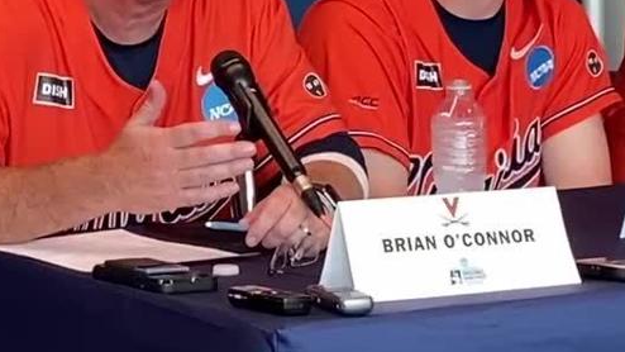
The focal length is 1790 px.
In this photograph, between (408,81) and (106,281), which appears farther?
(408,81)

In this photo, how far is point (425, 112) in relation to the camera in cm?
277

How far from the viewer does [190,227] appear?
2086 millimetres

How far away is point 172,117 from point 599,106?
0.81 metres

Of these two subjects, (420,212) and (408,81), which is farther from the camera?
(408,81)

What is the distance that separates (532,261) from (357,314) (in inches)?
8.8

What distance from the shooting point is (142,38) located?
2331 millimetres

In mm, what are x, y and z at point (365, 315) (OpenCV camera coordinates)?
(43, 115, 1485)

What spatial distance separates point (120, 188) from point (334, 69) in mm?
932

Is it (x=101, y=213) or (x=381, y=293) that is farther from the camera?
(x=101, y=213)

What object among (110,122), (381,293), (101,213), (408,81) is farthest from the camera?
(408,81)

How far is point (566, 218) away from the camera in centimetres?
210

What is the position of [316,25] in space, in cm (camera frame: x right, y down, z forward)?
(1, -23, 279)

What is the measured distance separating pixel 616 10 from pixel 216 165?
2.27 m

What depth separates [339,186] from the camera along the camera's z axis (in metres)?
2.29

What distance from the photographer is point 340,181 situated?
7.57ft

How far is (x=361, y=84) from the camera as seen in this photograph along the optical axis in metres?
2.71

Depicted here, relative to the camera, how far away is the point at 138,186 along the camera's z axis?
1.81m

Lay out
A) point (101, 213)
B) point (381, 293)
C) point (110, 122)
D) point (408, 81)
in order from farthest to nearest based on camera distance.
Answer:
point (408, 81), point (110, 122), point (101, 213), point (381, 293)

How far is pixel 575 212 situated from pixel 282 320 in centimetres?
77

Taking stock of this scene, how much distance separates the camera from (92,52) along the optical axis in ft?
7.48

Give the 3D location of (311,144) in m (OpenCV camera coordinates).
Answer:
(0.00, -0.04, 2.39)

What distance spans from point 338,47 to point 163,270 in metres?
1.12
